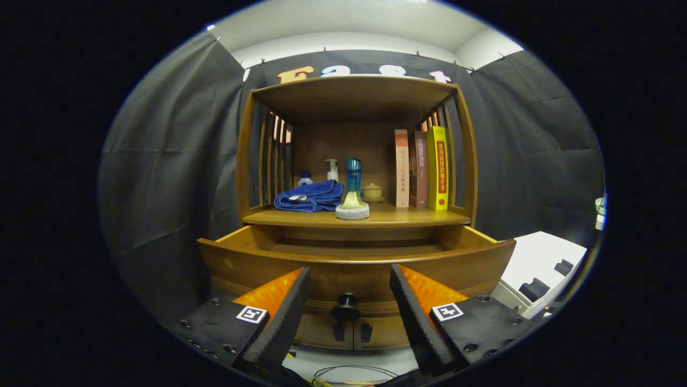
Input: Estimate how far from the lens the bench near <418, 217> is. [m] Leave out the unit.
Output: 0.388
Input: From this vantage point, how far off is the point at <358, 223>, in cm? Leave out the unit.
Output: 36.3
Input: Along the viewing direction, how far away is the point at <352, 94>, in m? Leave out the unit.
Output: 0.437
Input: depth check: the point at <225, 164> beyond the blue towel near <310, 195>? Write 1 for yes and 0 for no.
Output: 1
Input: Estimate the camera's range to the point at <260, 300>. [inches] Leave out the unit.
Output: 3.3
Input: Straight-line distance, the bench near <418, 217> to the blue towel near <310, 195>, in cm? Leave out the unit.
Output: 30.0
